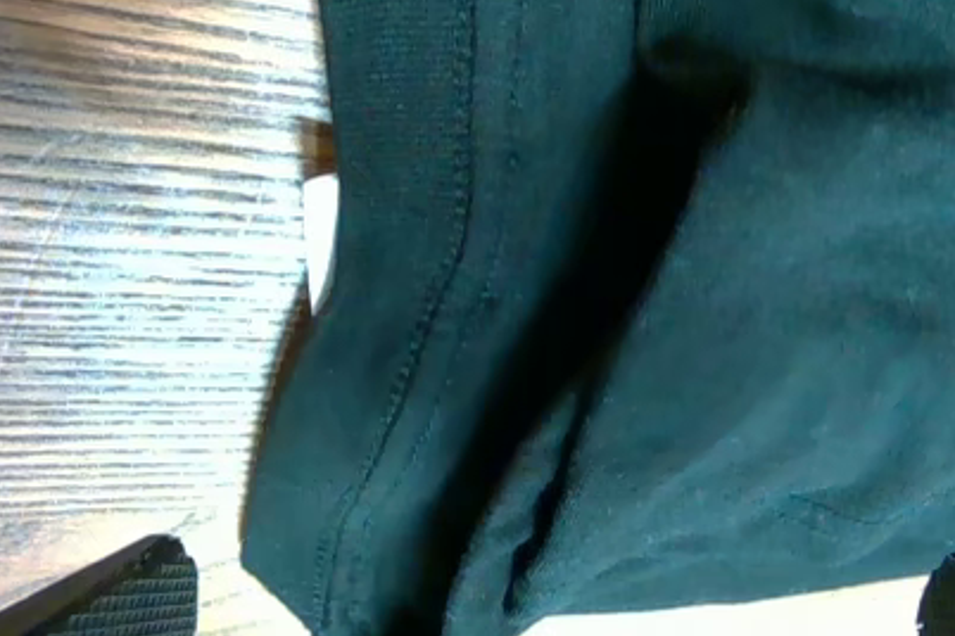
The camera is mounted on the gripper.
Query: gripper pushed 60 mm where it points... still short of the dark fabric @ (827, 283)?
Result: No
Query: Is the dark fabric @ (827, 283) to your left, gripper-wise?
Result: No
